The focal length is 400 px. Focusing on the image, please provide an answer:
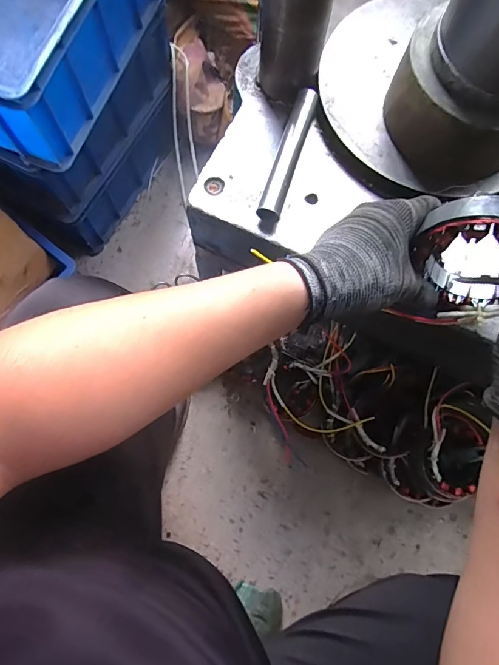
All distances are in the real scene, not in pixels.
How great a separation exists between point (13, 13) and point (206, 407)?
754 millimetres

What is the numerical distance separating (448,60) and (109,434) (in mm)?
401

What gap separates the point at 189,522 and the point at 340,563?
292 millimetres

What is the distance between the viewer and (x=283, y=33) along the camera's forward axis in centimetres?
38.9

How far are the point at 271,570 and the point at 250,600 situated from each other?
0.205 ft

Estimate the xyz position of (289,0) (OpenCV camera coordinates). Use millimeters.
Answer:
(36, -294, 358)

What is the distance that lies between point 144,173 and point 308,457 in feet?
2.31

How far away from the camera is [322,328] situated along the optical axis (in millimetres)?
731

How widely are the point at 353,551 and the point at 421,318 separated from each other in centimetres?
56.1

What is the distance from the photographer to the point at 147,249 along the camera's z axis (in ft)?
2.95

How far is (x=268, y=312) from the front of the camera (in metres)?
0.29

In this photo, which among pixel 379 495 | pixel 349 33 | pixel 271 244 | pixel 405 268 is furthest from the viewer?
pixel 379 495

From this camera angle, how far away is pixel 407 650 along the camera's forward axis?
13.09 inches

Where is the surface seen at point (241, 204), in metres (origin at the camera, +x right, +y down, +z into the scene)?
(-0.008, -0.132, 0.417)

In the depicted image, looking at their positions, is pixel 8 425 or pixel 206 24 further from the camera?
pixel 206 24

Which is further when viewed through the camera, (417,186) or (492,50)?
(417,186)

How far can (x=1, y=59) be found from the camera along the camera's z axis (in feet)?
2.10

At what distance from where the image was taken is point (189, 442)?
2.600ft

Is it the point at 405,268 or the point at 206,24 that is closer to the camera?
the point at 405,268

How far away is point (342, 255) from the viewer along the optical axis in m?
0.31

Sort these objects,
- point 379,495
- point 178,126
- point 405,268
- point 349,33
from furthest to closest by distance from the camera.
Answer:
1. point 178,126
2. point 379,495
3. point 349,33
4. point 405,268

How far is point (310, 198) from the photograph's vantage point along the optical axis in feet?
1.39

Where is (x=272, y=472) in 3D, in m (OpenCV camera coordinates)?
(0.045, 0.271, 0.783)
